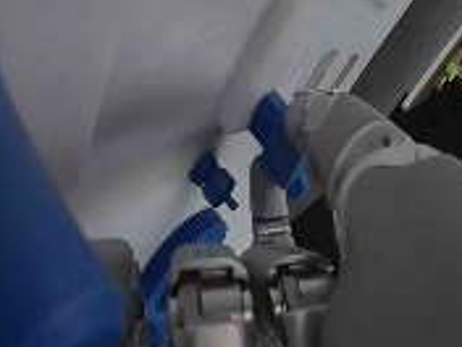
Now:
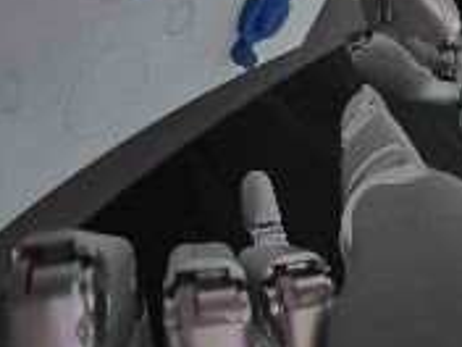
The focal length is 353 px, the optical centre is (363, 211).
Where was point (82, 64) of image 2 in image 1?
out of view
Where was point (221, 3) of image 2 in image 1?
hidden
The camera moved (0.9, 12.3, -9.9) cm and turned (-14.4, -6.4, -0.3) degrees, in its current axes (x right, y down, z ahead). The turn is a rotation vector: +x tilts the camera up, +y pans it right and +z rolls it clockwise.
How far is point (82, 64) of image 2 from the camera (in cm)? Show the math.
In image 1: out of view, so can't triangulate
Estimated depth ≈ 14.9 cm
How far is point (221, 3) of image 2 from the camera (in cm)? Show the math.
In image 1: hidden, so can't triangulate
Estimated depth ≈ 23.5 cm
